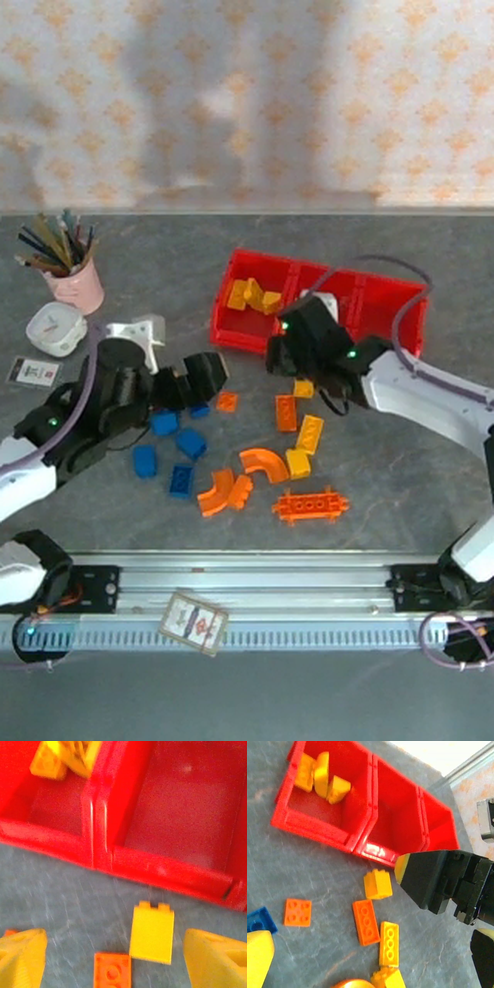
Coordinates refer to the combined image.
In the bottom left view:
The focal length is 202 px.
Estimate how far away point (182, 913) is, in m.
0.18
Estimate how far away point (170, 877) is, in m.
0.16
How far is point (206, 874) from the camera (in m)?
0.14
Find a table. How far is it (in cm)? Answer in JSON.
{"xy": [25, 880], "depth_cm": 22.3}
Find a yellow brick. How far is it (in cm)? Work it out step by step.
Location: (152, 932)
Edges: (149, 961), (155, 907)
Apparent size = √((155 - 149)² + (961 - 907)²) = 54 px
Actual size ≈ 4.0 cm
Distance = focal length × actual size / apparent size = 202 × 4.0 / 54 = 15.0 cm
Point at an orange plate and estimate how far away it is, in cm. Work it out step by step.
Location: (113, 972)
Edges: (94, 970), (130, 970)
Apparent size = 130 - 94 = 36 px
Actual size ≈ 3.2 cm
Distance = focal length × actual size / apparent size = 202 × 3.2 / 36 = 18.0 cm
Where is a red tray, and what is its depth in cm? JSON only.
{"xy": [102, 851], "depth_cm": 16.1}
